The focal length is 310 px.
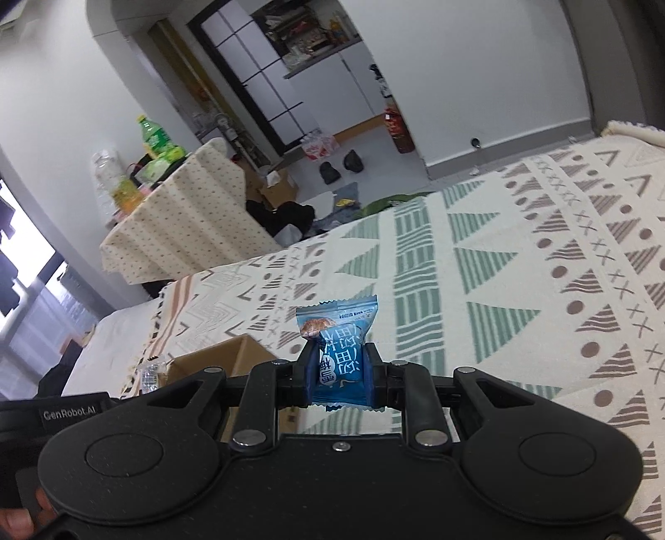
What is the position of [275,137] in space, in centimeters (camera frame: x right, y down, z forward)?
(-71.9, -147.6, 309.0)

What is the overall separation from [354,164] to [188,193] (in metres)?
1.258

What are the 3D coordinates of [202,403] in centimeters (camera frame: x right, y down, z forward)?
(-3.5, 3.3, 6.7)

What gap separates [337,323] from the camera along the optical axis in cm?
14.1

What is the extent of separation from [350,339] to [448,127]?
136.8 centimetres

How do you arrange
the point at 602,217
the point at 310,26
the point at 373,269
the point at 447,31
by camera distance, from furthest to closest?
the point at 310,26 → the point at 447,31 → the point at 373,269 → the point at 602,217

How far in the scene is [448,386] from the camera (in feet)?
0.282

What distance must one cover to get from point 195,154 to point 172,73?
106.38 inches

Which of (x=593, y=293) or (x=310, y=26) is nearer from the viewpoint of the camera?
(x=593, y=293)

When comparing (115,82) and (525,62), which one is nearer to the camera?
(525,62)

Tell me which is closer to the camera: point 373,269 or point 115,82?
point 373,269

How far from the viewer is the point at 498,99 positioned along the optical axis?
1072 millimetres

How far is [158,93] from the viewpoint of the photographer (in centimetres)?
137.4

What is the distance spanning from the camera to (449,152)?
4.301ft

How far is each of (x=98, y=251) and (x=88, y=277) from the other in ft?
0.637

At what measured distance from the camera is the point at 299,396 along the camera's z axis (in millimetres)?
90

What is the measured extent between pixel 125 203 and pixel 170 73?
2741 millimetres

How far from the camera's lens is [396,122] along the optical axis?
5.258ft

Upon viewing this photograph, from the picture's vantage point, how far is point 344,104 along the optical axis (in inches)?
90.76

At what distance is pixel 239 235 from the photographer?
90.6 cm

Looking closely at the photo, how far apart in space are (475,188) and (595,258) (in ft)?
0.731

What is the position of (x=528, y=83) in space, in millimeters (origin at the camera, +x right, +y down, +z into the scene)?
(813, -825, 973)

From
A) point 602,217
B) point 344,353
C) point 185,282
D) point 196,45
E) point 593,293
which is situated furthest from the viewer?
point 196,45
